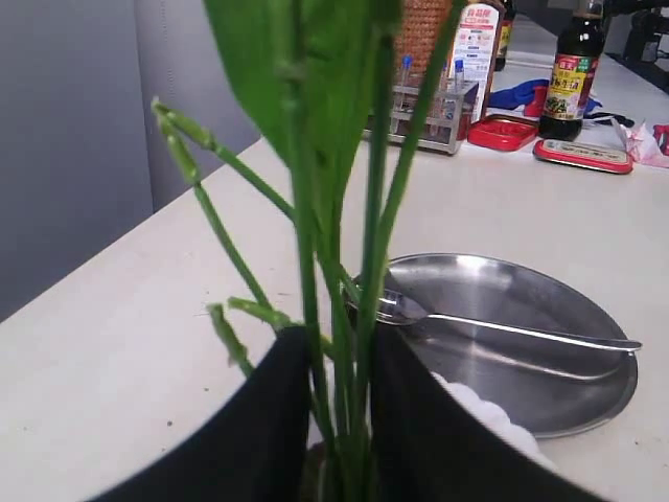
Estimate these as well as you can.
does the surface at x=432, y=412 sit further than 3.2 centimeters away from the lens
Yep.

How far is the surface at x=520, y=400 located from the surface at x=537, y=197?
It comes to 36.9 centimeters.

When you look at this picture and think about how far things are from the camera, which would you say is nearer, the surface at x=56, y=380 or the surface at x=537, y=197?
That would be the surface at x=56, y=380.

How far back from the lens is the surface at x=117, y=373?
Close to 33.0 centimeters.

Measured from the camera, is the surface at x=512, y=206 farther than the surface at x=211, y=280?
Yep.

